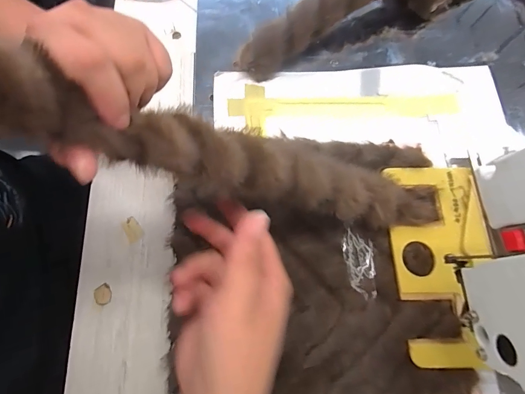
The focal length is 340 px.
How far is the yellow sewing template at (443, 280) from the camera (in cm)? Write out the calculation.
Edge pixels: (434, 167), (452, 369)
True size: about 19.7 cm
Size in pixels = sqrt((452 - 434)^2 + (369 - 167)^2) = 203 px
Depth = focal length * true size / size in pixels = 340 * 19.7 / 203 = 33.0 cm
